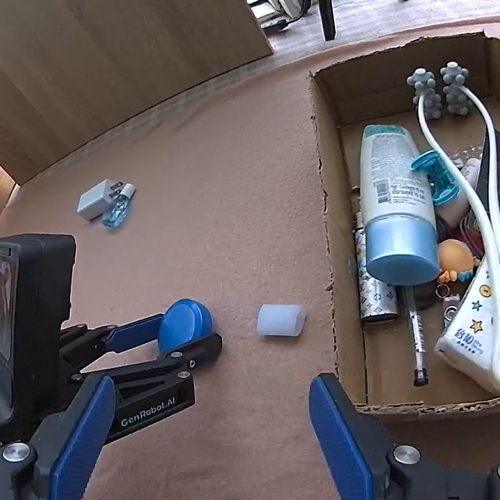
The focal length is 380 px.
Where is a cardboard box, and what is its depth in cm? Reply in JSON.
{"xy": [358, 91], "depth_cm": 23.2}
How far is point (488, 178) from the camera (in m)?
0.159
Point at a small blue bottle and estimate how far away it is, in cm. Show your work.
Position in the image: (115, 215)
Endpoints: (107, 226), (134, 186)
Size in the image = sqrt((134 - 107)^2 + (226 - 186)^2) = 48 px
Actual size: about 5.4 cm
Depth = focal length * actual size / size in the image = 380 * 5.4 / 48 = 42.8 cm
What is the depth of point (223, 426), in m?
0.226
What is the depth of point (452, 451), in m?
0.146
